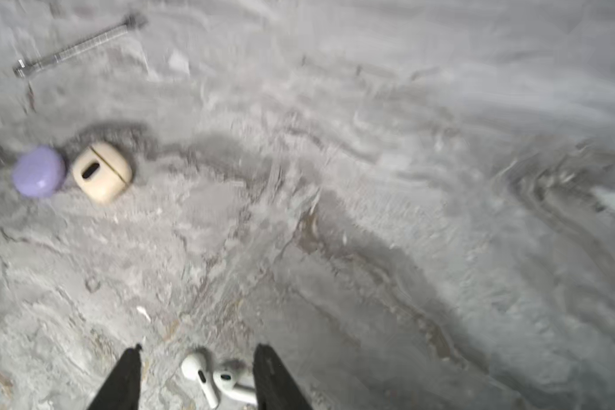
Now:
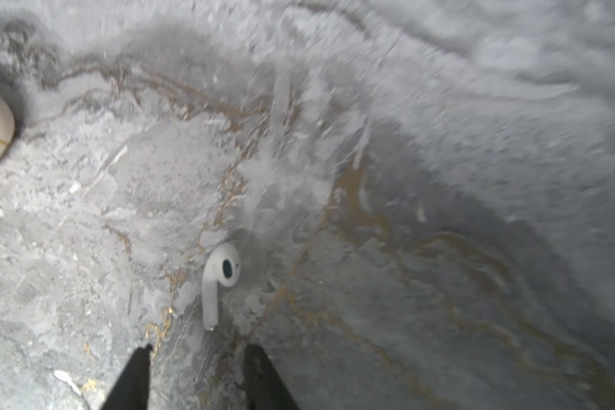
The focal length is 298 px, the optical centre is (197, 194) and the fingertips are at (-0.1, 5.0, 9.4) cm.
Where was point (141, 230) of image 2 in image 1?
[193, 235]
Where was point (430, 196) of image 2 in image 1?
[350, 231]
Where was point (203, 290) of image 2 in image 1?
[224, 270]
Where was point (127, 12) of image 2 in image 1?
[196, 125]
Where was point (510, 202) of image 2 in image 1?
[392, 237]
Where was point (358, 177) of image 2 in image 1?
[312, 218]
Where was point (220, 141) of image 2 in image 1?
[240, 194]
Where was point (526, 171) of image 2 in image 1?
[402, 222]
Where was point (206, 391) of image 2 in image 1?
[221, 324]
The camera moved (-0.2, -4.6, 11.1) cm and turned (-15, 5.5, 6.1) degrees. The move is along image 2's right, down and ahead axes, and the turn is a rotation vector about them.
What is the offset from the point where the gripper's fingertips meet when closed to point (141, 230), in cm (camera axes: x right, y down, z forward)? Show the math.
In image 1: (193, 235)
Lens distortion: small
Corrected for the turn = (193, 235) rotated by (15, -5.5, -6.1) degrees = (164, 158)
Parallax in y = 158 - 230 = -72 px
Pixels from centre = 158 - 194 = -36 px
Depth = (focal length * move down - pixels from centre * move ahead) / parallax = (298 * (-4.6) - (-36) * 11.1) / (-72) = (-1370.8 - (-399.6)) / (-72) = -971.2 / (-72) = 13.5 cm
Right of the camera = (x - centre x) * depth / focal length = (141 - 197) * 13.5 / 298 = -2.5 cm
Down from the camera = (y - centre y) * depth / focal length = (230 - 194) * 13.5 / 298 = 1.6 cm
From the fingertips = (right, down, depth) - fingertips = (-2.5, 1.6, 13.5) - (-0.1, 5.0, 9.4) = (-2.4, -3.4, 4.1) cm
Would closing now pinch that exact spot? no
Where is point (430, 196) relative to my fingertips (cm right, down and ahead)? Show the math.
In image 1: (350, 231)
Lens distortion: small
Corrected for the turn = (350, 231) rotated by (15, -5.5, -6.1) degrees = (315, 138)
Parallax in x = 315 - 430 = -115 px
Pixels from centre = 315 - 197 = 118 px
Depth = (focal length * move right - pixels from centre * move ahead) / parallax = (298 * (-0.2) - 118 * 11.1) / (-115) = (-59.6 - 1309.8) / (-115) = -1369.4 / (-115) = 11.9 cm
Right of the camera = (x - centre x) * depth / focal length = (430 - 197) * 11.9 / 298 = 9.3 cm
Down from the camera = (y - centre y) * depth / focal length = (196 - 194) * 11.9 / 298 = 0.1 cm
From the fingertips = (right, down, depth) - fingertips = (9.3, 0.1, 11.9) - (-0.1, 5.0, 9.4) = (9.4, -4.9, 2.5) cm
Would closing now pinch that exact spot? no
